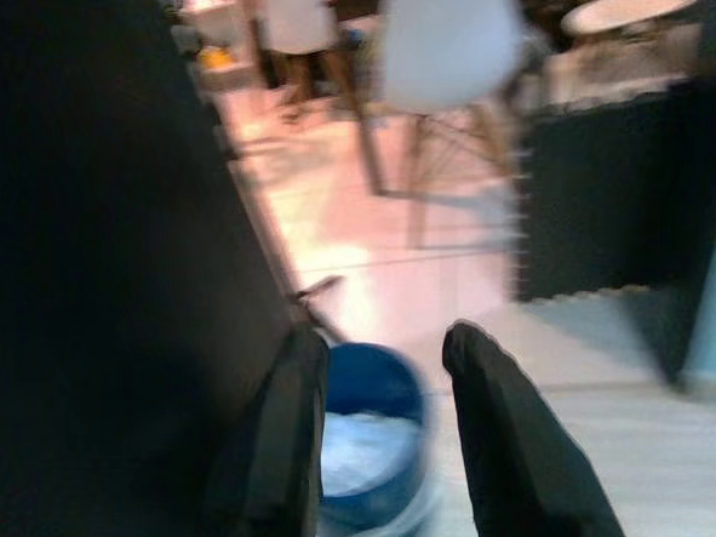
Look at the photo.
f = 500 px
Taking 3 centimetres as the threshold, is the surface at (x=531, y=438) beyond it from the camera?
Yes.
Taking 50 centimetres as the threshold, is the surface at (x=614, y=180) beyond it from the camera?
Yes.
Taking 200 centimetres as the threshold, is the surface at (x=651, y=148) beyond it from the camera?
No.
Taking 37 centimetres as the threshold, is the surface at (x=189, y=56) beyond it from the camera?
Yes.
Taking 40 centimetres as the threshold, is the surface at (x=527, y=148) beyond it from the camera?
Yes.
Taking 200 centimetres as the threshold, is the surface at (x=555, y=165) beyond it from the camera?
No.
